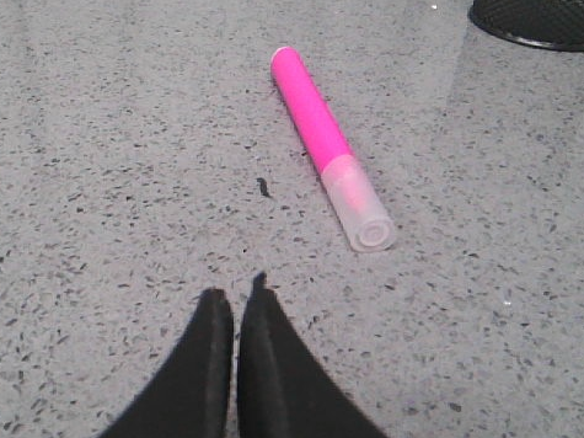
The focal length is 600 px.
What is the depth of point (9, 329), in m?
0.171
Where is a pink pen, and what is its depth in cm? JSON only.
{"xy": [358, 208], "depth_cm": 20.8}
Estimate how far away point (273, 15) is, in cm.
37.1
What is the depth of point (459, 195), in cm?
22.7
